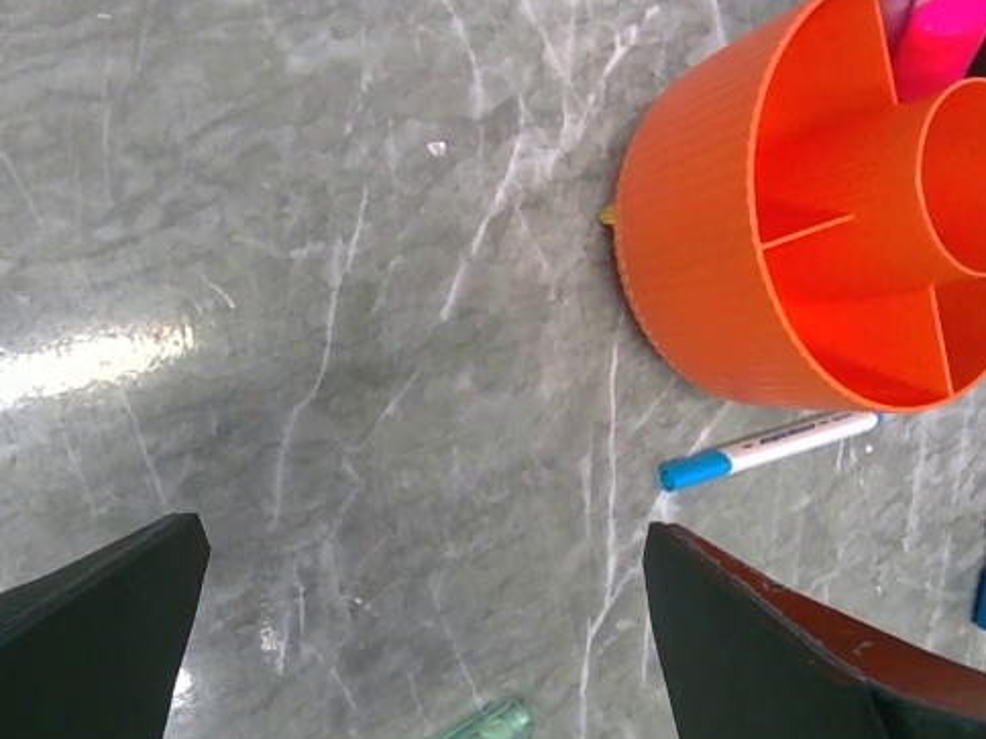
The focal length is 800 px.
Please identify which of the orange organiser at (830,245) and the blue-capped white pen at (826,428) is closest to the gripper fingertips. The orange organiser
you're the gripper. is the pink-capped marker at (948,29) less than 4 inches from your fingertips? Nope
